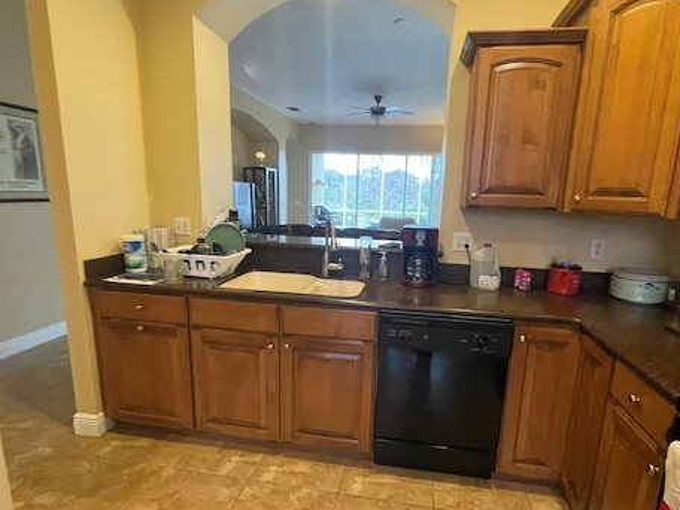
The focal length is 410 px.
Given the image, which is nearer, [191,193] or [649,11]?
[649,11]

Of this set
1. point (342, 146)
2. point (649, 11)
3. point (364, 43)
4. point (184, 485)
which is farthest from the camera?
point (342, 146)

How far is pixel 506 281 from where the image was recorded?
7.31 feet

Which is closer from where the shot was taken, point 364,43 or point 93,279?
point 93,279

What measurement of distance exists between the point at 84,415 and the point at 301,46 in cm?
363

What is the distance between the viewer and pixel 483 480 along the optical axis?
1.93 meters

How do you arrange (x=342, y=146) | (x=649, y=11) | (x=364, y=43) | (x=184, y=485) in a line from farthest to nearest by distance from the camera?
1. (x=342, y=146)
2. (x=364, y=43)
3. (x=184, y=485)
4. (x=649, y=11)

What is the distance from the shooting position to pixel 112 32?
2.26 m

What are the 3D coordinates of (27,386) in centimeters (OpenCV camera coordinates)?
(-214, 92, 285)

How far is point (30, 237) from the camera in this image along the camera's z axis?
11.5 feet

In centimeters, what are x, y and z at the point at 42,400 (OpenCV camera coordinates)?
(-192, 95, 269)

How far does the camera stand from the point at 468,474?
6.33 ft

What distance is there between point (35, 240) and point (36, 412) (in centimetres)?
164

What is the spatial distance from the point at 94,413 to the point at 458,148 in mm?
2487

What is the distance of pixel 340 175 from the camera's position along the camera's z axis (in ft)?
29.3

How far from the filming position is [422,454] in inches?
76.2

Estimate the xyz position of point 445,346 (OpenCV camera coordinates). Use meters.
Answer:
(0.48, 0.42, 1.79)

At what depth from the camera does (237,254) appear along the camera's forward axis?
236 centimetres

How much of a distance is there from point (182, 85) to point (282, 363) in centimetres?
168

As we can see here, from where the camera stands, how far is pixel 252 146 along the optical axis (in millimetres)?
8123

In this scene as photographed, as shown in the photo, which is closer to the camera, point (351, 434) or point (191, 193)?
point (351, 434)

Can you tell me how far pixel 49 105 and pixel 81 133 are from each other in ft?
0.53

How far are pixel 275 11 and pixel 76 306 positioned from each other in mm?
2607
